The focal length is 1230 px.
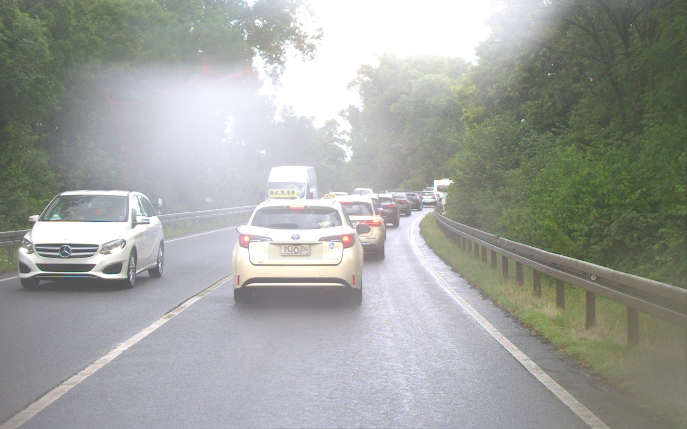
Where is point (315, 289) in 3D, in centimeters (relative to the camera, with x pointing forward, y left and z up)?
(1565, 33, -100)

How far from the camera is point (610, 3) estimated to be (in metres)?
29.6

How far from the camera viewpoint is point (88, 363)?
10.9 meters

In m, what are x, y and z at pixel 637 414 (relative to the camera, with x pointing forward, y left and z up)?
(8.56, -2.06, -1.42)

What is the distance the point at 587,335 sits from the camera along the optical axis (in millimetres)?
12637

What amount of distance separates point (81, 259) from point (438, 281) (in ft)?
19.9

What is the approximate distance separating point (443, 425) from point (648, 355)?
3630 millimetres

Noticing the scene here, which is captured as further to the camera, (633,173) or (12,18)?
(12,18)

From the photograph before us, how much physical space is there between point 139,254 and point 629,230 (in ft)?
26.0

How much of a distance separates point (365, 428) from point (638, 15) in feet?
82.8

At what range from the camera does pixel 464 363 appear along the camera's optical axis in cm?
1099

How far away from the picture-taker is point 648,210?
20.3 m

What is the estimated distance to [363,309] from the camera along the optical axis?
1598 centimetres

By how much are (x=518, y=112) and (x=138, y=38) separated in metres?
16.6

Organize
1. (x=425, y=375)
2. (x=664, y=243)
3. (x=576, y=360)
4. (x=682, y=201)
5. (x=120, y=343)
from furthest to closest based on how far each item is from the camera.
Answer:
(x=664, y=243) > (x=682, y=201) > (x=120, y=343) > (x=576, y=360) > (x=425, y=375)

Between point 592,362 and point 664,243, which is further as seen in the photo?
point 664,243

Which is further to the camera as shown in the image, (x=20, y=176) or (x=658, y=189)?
(x=20, y=176)

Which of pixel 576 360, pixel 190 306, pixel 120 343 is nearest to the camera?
pixel 576 360

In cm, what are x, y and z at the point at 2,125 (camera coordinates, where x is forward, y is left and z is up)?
(3992, 1102, 275)

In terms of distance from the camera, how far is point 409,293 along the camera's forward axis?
61.7 ft

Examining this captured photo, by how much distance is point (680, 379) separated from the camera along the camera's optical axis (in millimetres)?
9662

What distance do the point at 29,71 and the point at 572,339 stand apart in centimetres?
2316

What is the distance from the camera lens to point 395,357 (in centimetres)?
1148
